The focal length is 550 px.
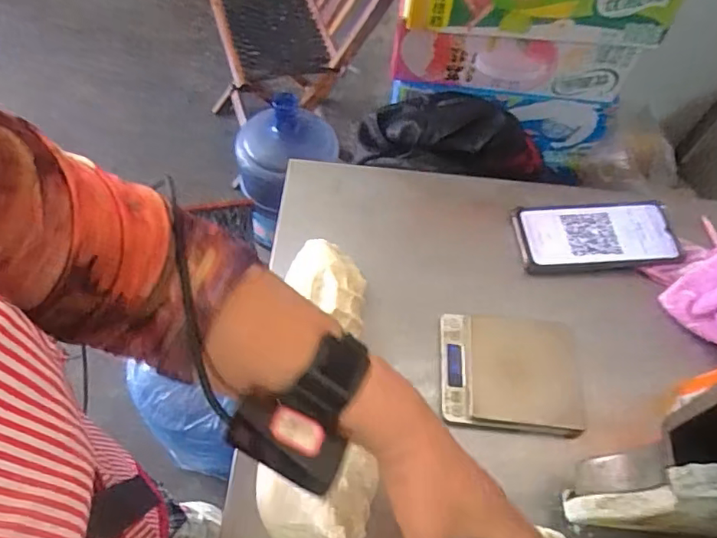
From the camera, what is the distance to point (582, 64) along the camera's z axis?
2.754ft

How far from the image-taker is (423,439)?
0.334m

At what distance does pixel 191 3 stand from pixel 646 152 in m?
1.600

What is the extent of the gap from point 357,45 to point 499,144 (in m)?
0.673

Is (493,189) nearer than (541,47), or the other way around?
(493,189)

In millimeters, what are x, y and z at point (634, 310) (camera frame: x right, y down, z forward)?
(284, 42, 581)

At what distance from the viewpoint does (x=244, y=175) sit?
1.251 meters

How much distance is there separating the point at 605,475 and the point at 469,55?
2.085ft

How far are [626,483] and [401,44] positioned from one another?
0.677 m

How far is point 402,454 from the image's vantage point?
13.05 inches

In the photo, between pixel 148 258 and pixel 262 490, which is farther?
pixel 262 490

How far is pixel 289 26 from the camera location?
139.7cm

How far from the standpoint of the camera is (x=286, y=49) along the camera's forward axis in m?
1.385

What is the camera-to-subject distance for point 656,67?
3.612 feet

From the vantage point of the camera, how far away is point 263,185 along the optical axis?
48.57 inches

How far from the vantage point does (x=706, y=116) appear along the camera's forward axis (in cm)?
120.2

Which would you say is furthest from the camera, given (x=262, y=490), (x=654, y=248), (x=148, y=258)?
(x=654, y=248)

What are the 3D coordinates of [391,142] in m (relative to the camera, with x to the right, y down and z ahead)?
(0.048, -0.190, 0.825)

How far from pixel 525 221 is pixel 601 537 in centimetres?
31.0

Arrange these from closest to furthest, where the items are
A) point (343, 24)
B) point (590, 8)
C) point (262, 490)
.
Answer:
point (262, 490) → point (590, 8) → point (343, 24)

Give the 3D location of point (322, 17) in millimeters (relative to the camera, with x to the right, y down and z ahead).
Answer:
(-94, -650, 1410)

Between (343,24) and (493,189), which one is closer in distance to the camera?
(493,189)

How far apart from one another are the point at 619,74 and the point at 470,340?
1.872 ft
